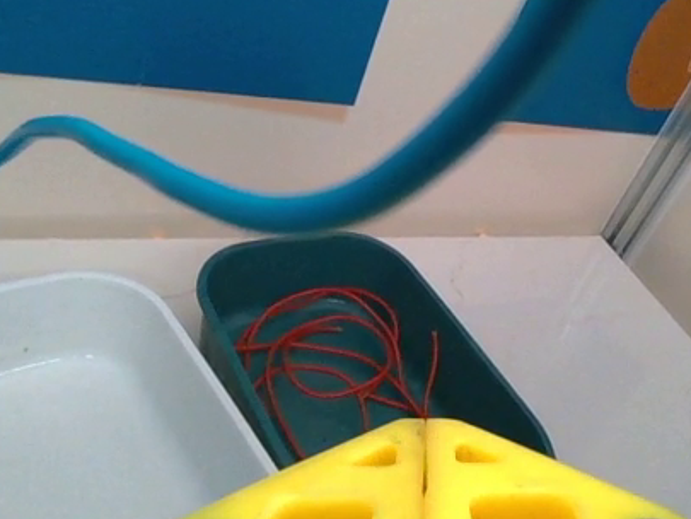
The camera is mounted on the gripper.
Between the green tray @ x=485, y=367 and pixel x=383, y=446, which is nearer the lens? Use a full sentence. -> Between pixel x=383, y=446 and the green tray @ x=485, y=367, the lens is nearest to pixel x=383, y=446.
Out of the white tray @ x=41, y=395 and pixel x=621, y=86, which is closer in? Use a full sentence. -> In this photo, of the white tray @ x=41, y=395 and pixel x=621, y=86, the one closer to the camera is the white tray @ x=41, y=395.
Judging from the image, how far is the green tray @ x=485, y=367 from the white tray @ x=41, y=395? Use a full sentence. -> The green tray @ x=485, y=367 and the white tray @ x=41, y=395 are 0.271 meters apart.
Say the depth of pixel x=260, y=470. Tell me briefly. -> The picture puts pixel x=260, y=470 at a depth of 0.350 meters.
